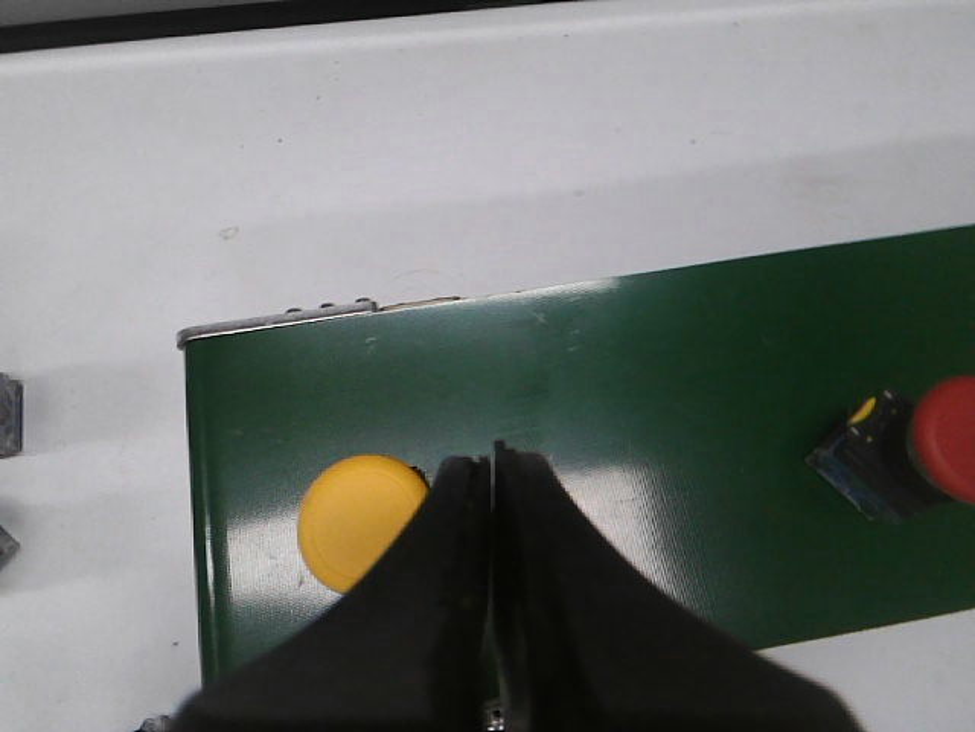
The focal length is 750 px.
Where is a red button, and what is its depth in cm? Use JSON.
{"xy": [942, 430], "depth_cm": 22.8}
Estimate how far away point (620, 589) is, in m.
0.076
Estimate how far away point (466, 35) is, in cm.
41.1
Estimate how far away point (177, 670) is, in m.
0.325
